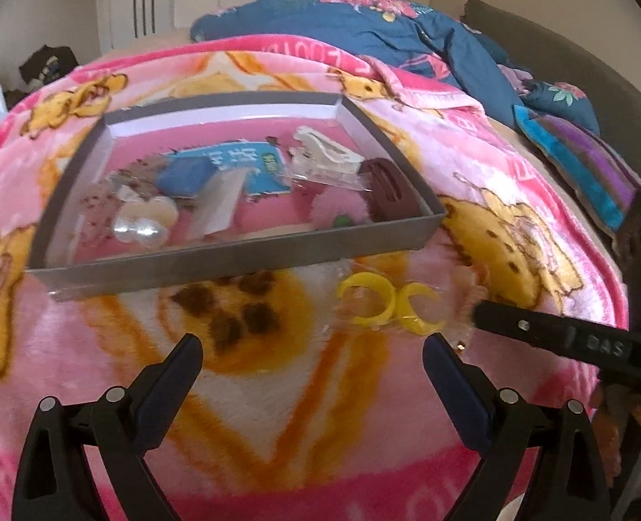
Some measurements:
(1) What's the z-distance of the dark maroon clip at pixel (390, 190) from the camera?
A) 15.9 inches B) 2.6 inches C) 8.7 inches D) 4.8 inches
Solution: C
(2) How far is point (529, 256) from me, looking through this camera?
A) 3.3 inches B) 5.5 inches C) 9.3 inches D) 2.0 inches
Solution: C
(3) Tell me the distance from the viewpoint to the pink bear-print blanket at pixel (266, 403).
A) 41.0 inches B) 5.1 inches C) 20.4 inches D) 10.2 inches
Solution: B
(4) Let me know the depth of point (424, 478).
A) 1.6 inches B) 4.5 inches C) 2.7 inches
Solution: B
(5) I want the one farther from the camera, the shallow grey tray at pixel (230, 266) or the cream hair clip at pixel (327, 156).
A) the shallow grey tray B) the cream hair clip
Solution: B
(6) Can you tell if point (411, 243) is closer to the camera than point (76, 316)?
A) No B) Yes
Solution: A
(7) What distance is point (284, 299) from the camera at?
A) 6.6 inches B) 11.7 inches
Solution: A
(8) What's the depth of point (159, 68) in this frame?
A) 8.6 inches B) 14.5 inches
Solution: B
